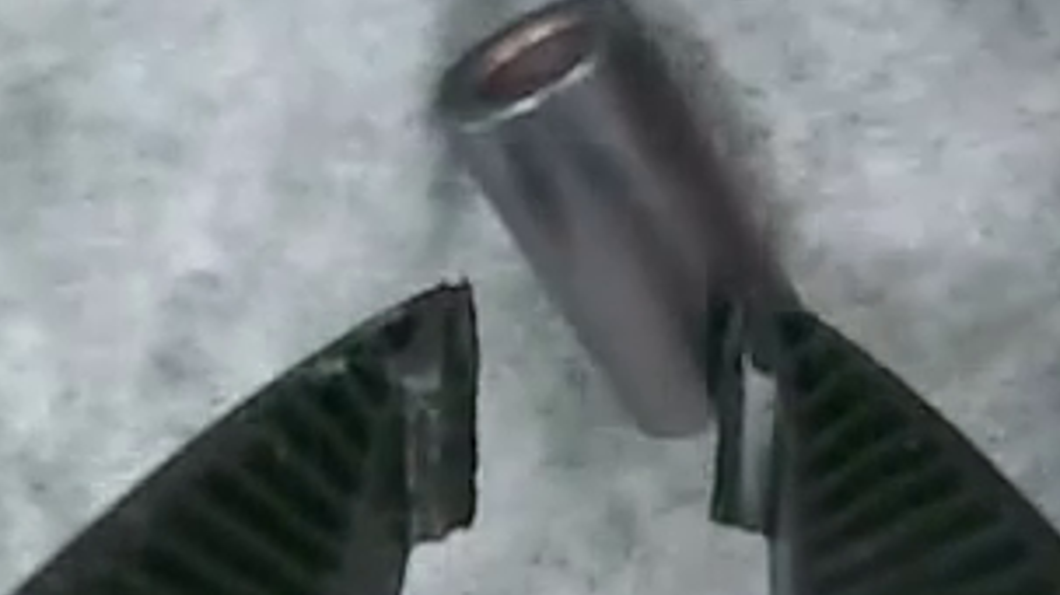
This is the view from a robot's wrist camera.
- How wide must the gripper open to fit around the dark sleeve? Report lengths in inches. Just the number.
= 0.8
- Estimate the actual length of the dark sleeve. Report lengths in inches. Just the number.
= 1.3
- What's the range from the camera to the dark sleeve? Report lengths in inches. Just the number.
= 5.2
